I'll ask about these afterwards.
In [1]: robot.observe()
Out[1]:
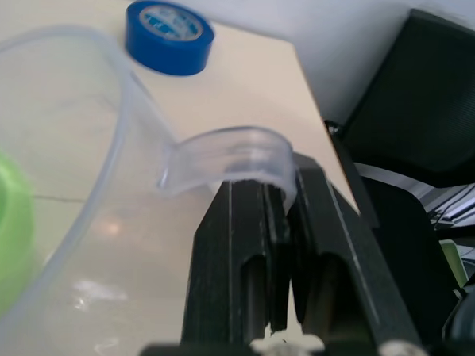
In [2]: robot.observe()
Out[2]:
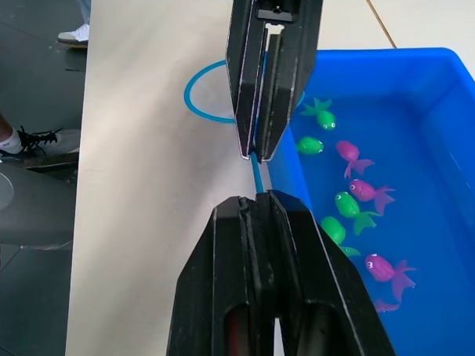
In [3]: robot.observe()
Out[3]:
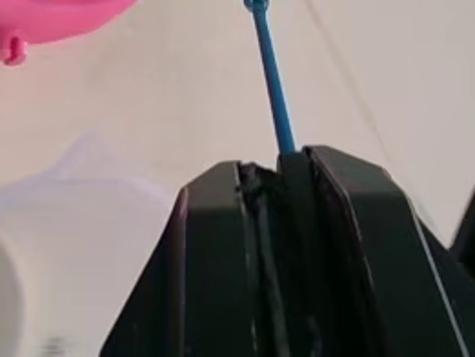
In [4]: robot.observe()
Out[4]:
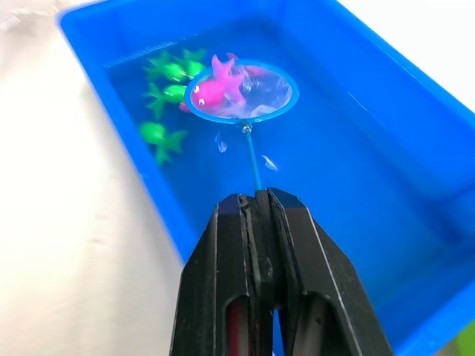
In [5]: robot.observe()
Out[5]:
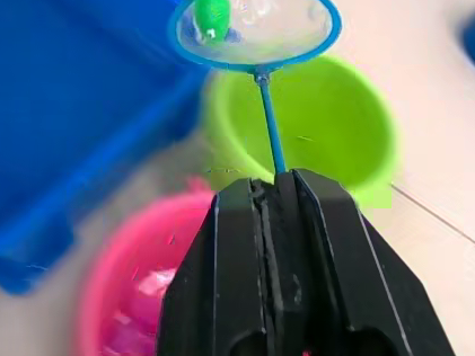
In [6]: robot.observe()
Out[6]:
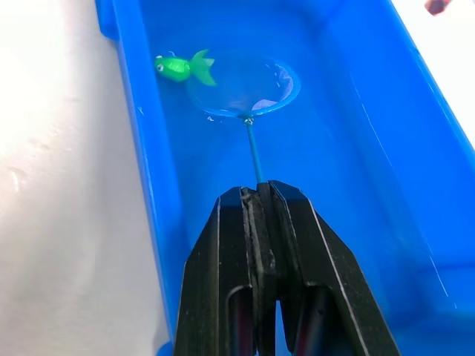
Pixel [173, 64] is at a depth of 0.18 meters.
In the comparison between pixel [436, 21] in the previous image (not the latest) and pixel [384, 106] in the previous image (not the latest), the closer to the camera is pixel [384, 106] in the previous image (not the latest).
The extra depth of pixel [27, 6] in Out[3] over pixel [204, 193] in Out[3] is 0.12 meters.
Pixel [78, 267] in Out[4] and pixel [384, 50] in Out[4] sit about 0.28 meters from each other.
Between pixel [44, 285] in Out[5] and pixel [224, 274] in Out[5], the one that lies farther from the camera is pixel [44, 285] in Out[5].
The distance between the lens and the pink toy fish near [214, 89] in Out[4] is 0.21 meters.
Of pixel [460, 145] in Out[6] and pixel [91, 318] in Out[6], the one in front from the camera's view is pixel [91, 318] in Out[6].
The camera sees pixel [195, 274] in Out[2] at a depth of 0.06 meters.
